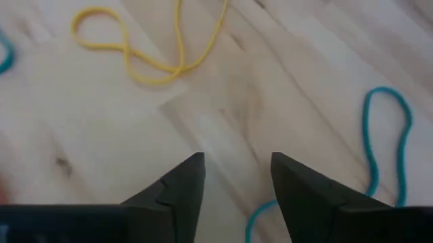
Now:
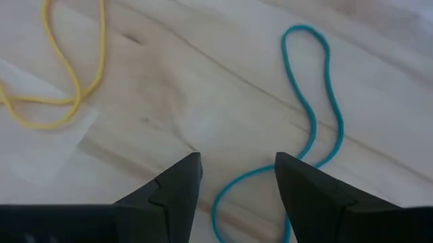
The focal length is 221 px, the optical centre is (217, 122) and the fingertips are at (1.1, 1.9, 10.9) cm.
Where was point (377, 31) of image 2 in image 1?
out of view
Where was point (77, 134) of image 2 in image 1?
[163, 98]
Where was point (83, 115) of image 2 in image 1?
[174, 85]
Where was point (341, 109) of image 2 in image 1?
[407, 179]
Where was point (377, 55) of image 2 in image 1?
out of view
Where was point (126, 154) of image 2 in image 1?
[195, 132]
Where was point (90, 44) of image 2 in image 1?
[203, 34]
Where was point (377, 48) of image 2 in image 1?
out of view
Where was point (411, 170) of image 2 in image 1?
out of view
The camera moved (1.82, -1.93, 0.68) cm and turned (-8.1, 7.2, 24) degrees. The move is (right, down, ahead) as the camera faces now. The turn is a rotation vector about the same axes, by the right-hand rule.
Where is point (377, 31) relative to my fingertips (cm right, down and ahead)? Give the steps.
In image 1: out of view, so can't triangulate
Depth by eye ~ 14.5 cm
Right of the camera ~ 10.6 cm
Down from the camera ~ -6.1 cm
From the fingertips = (right, down, depth) - fingertips = (10.6, -6.1, 14.5) - (1.1, 1.9, 10.9) = (9.5, -8.0, 3.6) cm
Between the fingers? no
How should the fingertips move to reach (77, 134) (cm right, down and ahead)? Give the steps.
In image 1: (163, 98)
Lens distortion: small
With the camera's turn undone = (163, 98) rotated by (8.1, -7.2, -24) degrees = (120, 97)
Disparity in x = 120 - 77 = 43 px
Pixels from centre = 120 - 217 = -97 px
Depth = (focal length * move right - pixels from centre * move ahead) / disparity = (221 * 1.82 - (-97) * 0.68) / 43 = (402.22 - (-65.96)) / 43 = 468.18 / 43 = 10.9 cm
Right of the camera = (x - centre x) * depth / focal length = (77 - 217) * 10.9 / 221 = -6.9 cm
Down from the camera = (y - centre y) * depth / focal length = (134 - 122) * 10.9 / 221 = 0.6 cm
From the fingertips = (right, down, depth) - fingertips = (-6.9, 0.6, 10.9) - (1.1, 1.9, 10.9) = (-8.0, -1.3, 0.0) cm
Between the fingers? no
